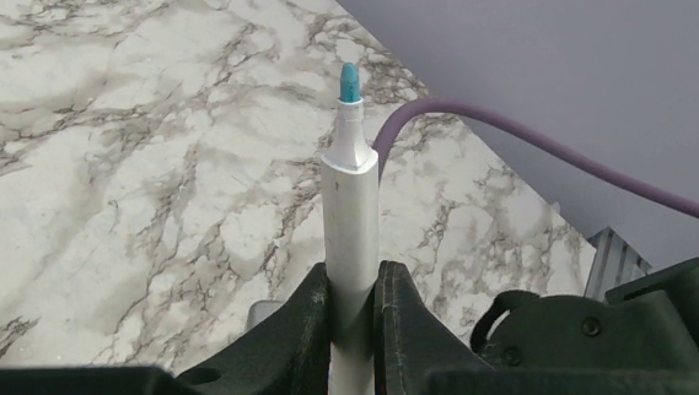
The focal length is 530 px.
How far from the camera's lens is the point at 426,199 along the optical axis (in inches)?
23.77

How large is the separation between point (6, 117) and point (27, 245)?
0.111 m

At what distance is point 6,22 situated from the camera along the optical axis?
0.462 m

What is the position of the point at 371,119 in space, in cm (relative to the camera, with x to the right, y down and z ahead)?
(2.8, -9.3, 63.6)

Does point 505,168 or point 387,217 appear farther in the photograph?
point 505,168

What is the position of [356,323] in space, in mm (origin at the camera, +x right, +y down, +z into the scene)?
(2, 31, 130)

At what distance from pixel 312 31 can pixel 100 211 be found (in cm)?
37.6

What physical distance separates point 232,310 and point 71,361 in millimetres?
112

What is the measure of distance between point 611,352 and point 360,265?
0.094 m

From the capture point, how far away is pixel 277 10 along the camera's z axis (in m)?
0.666

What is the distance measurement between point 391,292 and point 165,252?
13.14 inches

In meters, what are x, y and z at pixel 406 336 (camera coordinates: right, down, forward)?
(0.010, 0.024, 0.090)

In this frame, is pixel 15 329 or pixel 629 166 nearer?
pixel 15 329

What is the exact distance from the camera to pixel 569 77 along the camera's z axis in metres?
0.684

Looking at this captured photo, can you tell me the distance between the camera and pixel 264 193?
1.618 feet

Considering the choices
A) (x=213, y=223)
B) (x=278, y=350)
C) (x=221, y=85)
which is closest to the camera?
(x=278, y=350)

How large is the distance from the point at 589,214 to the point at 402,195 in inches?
13.71

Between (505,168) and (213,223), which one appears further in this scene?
(505,168)

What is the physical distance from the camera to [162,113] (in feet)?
1.600

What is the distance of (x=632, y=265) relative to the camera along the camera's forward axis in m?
0.739

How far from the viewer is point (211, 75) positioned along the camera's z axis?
1.790ft

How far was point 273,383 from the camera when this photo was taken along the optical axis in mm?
67

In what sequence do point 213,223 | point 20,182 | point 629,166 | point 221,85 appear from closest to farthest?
point 20,182
point 213,223
point 221,85
point 629,166
